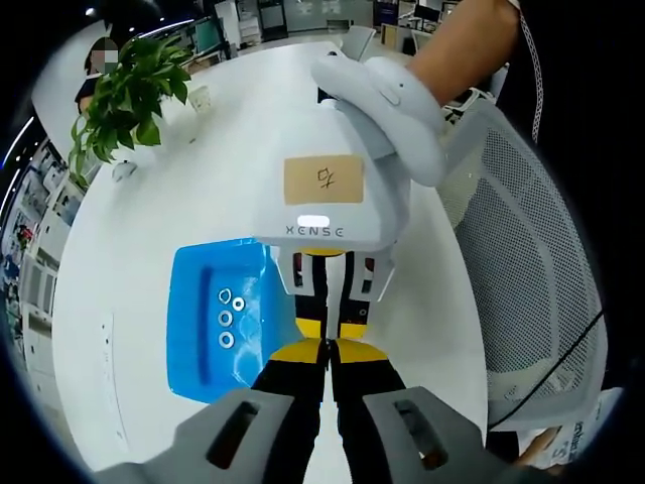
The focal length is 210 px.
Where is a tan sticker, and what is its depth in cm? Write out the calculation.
Position in the image: (314, 178)
Edges: (284, 180), (362, 179)
Span in pixels = √((362 - 284)² + (180 - 179)²) = 78 px
Actual span ≈ 2.5 cm
Depth = focal length × actual span / span in pixels = 210 × 2.5 / 78 = 6.7 cm
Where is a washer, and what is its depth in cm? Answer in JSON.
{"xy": [227, 340], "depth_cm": 20.6}
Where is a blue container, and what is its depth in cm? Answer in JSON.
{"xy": [205, 370], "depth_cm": 18.6}
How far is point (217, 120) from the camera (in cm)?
44.3
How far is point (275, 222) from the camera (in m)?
0.070
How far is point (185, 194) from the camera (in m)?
0.321
